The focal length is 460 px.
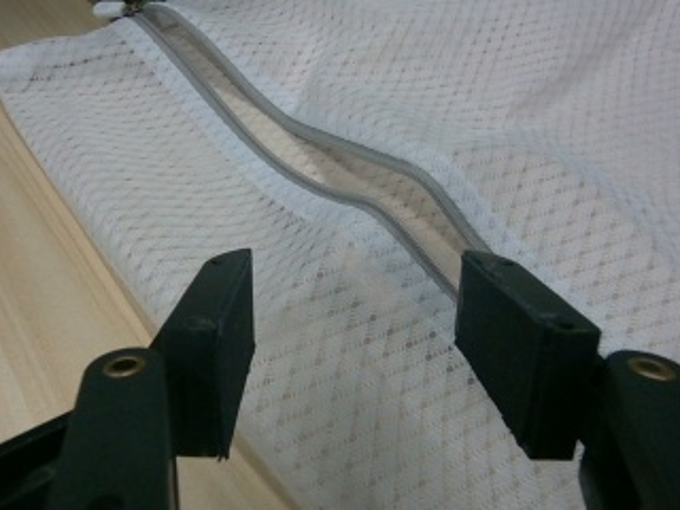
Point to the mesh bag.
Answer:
(608, 117)

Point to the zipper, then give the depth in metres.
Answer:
(353, 147), 0.176 metres

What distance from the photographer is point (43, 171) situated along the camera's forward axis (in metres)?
0.18

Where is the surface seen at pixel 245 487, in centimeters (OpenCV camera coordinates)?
(-2.5, 6.2, 12.2)

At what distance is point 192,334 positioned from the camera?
0.224 ft

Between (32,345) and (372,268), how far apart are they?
0.11 metres

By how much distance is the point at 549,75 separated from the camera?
0.22m

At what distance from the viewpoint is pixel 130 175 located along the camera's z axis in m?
0.18

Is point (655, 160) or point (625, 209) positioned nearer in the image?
point (625, 209)

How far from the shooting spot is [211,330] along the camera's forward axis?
0.07 metres

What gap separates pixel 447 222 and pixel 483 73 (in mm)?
99

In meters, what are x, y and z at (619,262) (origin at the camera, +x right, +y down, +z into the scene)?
(0.093, 0.002, 0.158)

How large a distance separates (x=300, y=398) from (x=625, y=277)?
112mm

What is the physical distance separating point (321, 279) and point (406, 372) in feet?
0.12

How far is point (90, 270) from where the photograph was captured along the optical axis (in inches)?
6.24

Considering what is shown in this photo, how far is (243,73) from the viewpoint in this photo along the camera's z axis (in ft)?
0.72

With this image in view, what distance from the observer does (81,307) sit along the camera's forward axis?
15.1cm

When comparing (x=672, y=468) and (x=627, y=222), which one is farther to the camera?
(x=627, y=222)

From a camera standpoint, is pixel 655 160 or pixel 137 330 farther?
pixel 655 160
